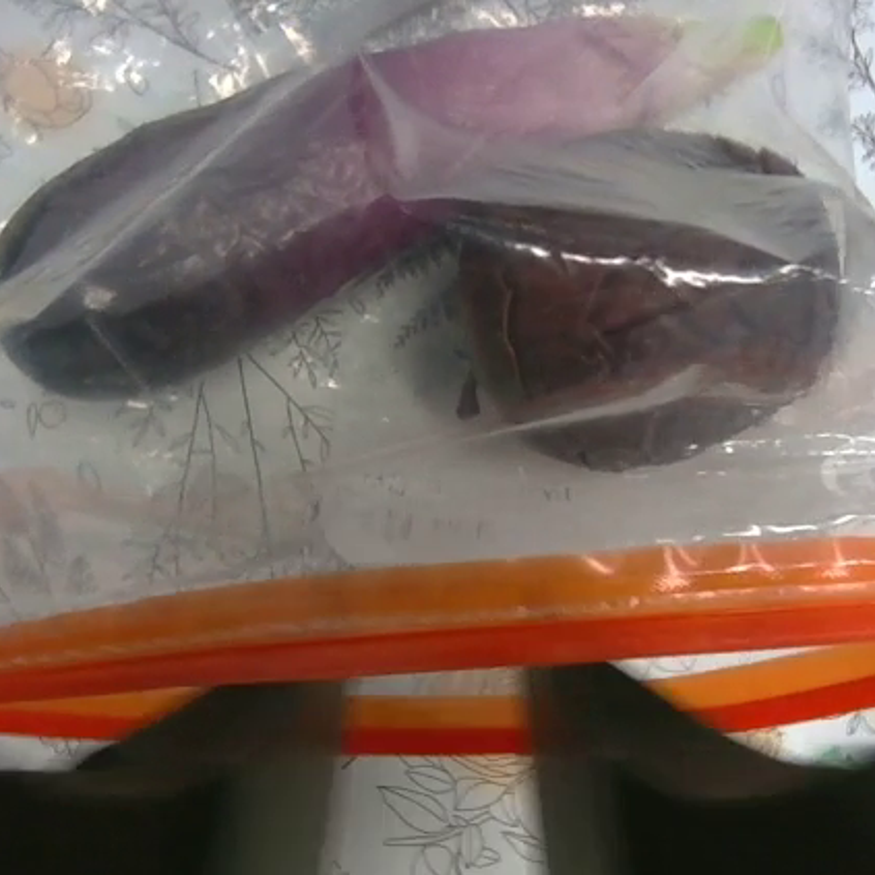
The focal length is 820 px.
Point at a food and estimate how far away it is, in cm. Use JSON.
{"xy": [598, 311], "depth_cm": 14.5}
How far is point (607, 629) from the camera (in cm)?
8.7
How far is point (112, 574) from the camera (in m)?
0.18
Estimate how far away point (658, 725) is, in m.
0.09
